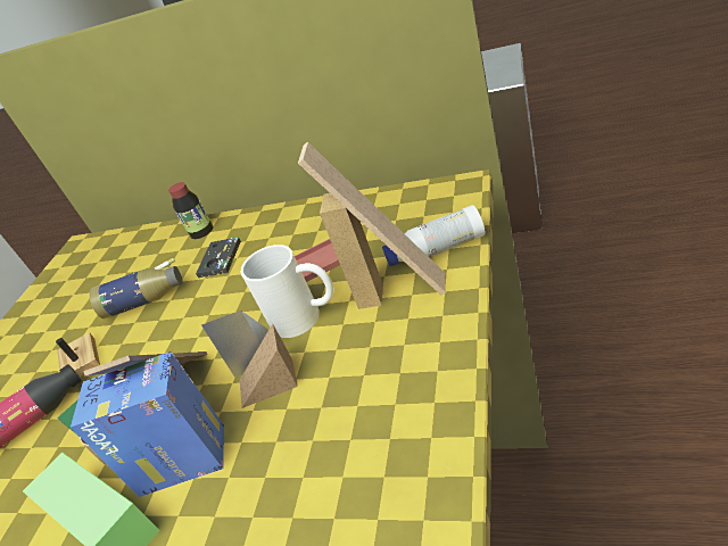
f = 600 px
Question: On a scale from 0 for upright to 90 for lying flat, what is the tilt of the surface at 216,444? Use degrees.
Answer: 0°

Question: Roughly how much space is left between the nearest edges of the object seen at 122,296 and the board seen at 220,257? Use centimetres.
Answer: 2.1 cm

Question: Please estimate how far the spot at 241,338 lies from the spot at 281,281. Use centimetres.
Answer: 8.3 cm

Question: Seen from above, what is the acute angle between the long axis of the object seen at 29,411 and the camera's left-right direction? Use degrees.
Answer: 41°

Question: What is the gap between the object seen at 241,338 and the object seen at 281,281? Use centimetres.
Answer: 0.5 cm

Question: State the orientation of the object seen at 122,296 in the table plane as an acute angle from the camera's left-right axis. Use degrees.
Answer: 11°

